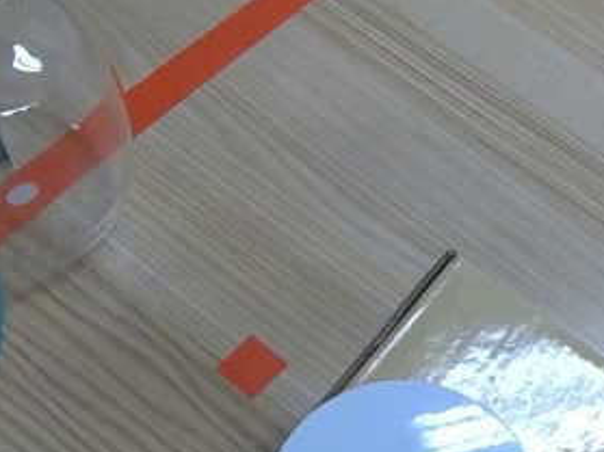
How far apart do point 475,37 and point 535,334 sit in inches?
9.42

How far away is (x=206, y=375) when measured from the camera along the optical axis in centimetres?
32.2

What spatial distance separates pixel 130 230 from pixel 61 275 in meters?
0.032

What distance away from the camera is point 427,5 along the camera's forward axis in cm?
43.6

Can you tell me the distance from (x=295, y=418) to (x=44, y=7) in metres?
0.164

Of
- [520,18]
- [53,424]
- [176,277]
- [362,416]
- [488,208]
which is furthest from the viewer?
[520,18]

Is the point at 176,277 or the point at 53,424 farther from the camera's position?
the point at 176,277

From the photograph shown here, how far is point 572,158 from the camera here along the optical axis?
0.392 metres

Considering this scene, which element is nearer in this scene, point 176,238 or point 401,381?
point 401,381

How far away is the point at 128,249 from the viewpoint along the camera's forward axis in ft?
1.140

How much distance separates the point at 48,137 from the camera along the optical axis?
28.1 centimetres

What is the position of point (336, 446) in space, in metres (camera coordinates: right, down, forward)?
(0.009, 0.054, 0.205)

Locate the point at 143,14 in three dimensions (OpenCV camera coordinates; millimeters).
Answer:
(-72, -99, 412)

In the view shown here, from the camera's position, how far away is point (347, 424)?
0.683 feet

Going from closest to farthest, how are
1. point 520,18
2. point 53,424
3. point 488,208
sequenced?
point 53,424 → point 488,208 → point 520,18

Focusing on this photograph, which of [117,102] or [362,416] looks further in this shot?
[117,102]

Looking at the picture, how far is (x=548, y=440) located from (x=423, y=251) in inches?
6.09

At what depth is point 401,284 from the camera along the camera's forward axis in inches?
13.71

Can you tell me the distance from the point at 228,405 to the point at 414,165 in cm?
13.8

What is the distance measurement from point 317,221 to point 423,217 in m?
0.046

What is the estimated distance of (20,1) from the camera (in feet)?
0.876

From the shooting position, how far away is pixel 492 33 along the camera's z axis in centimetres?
43.0

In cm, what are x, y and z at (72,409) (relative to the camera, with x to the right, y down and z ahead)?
(-8.0, 6.6, 31.2)
